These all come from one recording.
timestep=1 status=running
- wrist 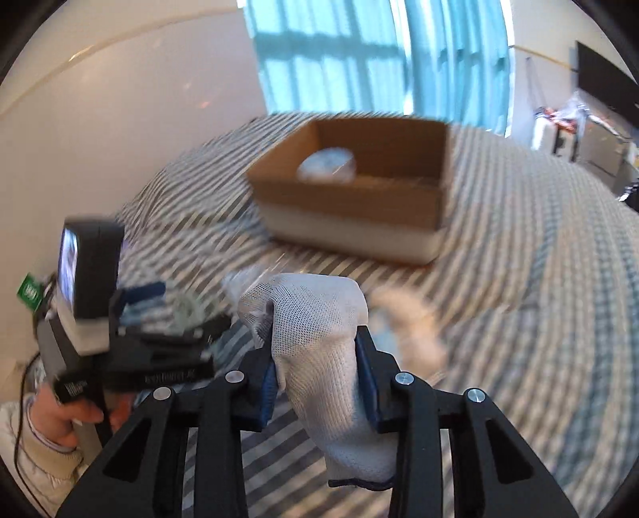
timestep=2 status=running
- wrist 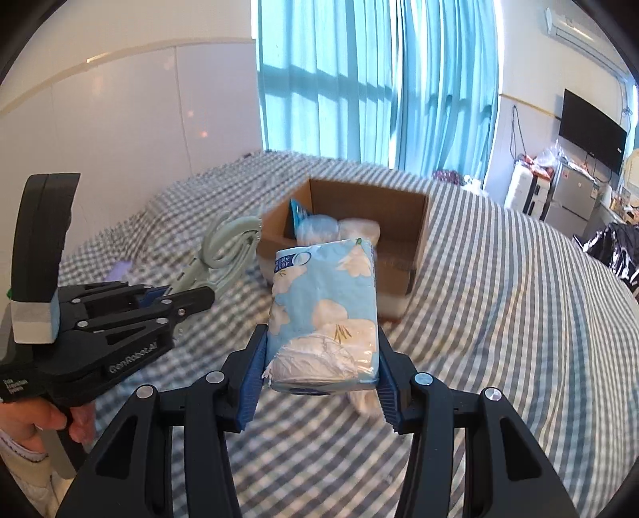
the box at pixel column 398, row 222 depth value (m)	0.417
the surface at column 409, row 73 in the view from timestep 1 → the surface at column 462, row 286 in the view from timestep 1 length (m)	2.230
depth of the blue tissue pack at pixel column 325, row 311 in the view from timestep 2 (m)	0.102
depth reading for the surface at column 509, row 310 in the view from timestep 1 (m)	0.199
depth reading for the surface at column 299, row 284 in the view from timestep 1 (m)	0.119
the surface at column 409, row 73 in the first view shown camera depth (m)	1.535
